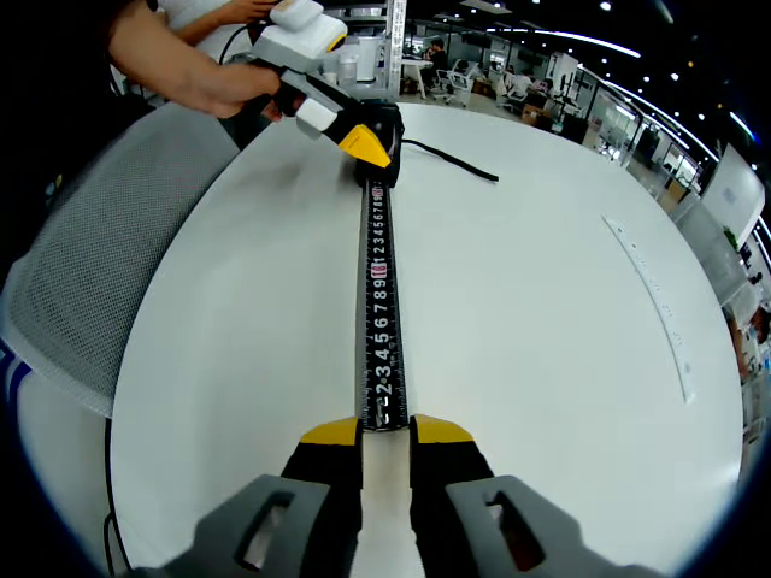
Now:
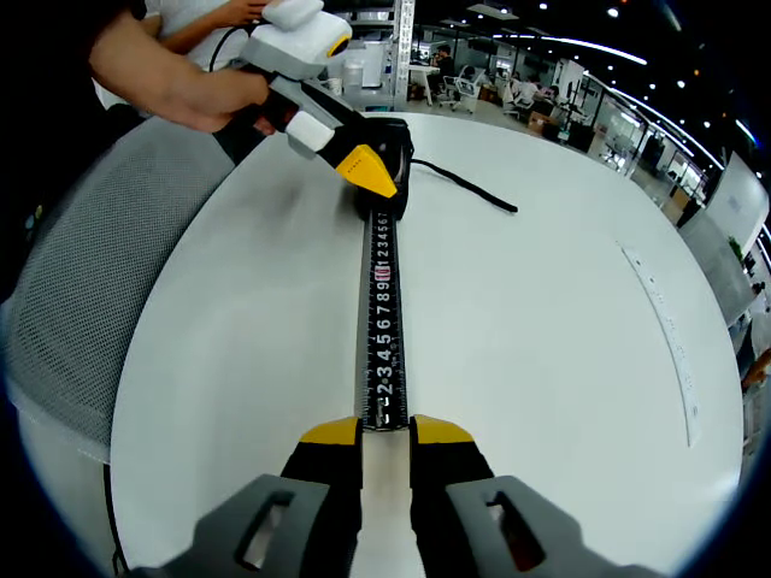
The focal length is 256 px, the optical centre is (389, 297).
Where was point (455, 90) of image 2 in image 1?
[449, 84]
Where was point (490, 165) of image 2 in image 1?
[478, 147]
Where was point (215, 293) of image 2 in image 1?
[225, 254]
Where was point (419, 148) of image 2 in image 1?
[411, 131]
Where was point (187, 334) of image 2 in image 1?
[198, 290]
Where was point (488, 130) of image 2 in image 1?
[477, 118]
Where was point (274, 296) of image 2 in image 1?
[281, 252]
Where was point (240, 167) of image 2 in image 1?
[245, 152]
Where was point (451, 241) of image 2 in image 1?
[440, 206]
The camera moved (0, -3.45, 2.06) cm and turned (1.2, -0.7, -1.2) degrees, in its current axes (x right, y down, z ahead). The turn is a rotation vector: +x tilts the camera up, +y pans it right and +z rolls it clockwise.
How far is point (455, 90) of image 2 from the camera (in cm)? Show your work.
Match in image 1: (449, 84)
Lens distortion: too large to triangulate
Depth ≈ 323.6 cm
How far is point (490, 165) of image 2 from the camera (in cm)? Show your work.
Match in image 1: (478, 147)
Lens distortion: too large to triangulate
Depth ≈ 32.8 cm
